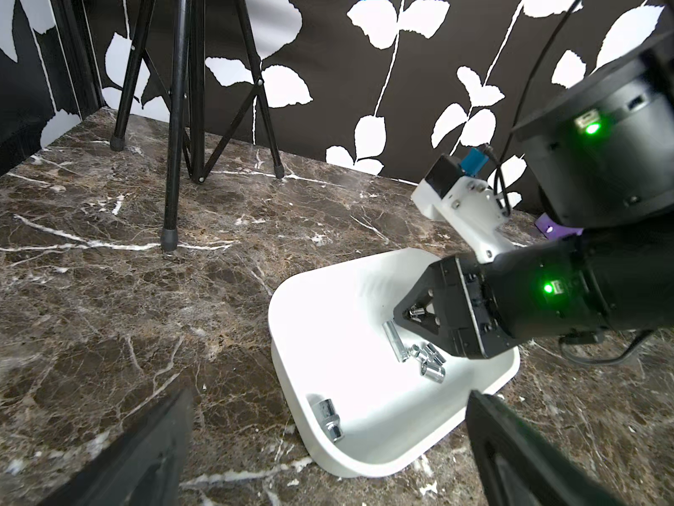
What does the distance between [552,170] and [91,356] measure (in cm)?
34.7

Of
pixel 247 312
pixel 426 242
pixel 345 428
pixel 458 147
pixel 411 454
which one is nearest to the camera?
pixel 411 454

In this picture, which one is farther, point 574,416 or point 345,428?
point 574,416

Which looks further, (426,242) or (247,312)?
(426,242)

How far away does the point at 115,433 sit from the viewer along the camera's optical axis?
0.683 feet

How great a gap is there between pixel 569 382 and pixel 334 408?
33.3 cm

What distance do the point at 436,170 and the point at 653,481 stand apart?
0.394 meters

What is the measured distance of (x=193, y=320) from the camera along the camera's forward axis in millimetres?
283

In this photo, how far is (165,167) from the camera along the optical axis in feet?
1.442

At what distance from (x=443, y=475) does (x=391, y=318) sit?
148 mm

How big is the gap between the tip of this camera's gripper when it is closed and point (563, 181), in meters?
0.142

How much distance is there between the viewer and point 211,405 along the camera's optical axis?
23.8cm

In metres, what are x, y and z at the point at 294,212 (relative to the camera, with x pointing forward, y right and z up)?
(0.457, -0.070, 0.062)

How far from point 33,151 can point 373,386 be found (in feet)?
1.903

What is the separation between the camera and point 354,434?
25.3 cm

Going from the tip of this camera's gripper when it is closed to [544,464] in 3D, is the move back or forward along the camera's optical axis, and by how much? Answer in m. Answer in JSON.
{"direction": "back", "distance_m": 0.030}

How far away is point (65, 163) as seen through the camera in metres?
0.381

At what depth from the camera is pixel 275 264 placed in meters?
0.368

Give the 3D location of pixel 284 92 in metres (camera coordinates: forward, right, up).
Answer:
(0.535, -0.102, 0.289)

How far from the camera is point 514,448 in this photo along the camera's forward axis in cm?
7.5

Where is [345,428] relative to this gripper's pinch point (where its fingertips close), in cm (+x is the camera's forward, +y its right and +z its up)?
(15.7, 0.8, -9.6)

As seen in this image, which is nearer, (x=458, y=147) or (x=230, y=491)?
(x=230, y=491)

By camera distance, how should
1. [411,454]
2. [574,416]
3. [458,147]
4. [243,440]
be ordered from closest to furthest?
[411,454] < [243,440] < [574,416] < [458,147]

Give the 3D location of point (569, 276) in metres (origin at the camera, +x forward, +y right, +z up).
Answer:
(0.157, 0.127, -0.012)

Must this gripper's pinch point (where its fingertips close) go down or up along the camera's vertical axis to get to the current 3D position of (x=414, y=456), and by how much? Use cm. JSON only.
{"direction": "down", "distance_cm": 7.9}

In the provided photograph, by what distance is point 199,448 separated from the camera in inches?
8.55

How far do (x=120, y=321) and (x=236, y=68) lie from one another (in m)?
0.443
